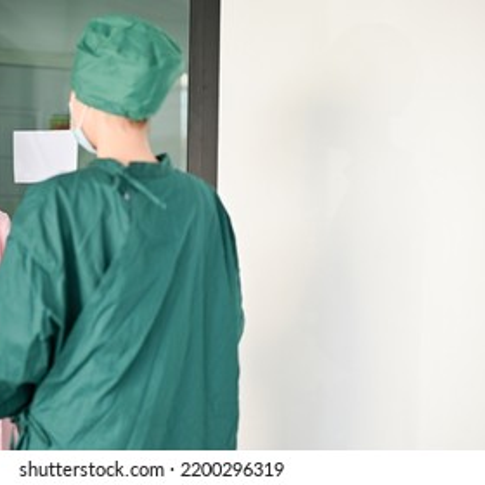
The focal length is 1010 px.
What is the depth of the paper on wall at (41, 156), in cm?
323.6
